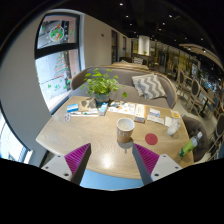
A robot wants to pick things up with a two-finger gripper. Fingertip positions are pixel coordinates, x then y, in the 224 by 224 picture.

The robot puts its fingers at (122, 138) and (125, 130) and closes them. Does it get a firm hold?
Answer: Yes

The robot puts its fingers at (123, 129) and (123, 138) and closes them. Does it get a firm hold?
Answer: Yes

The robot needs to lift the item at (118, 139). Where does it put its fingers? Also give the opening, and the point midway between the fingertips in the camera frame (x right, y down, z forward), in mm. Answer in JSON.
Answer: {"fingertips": [[115, 130], [133, 133]], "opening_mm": 90, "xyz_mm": [58, 102, 425]}

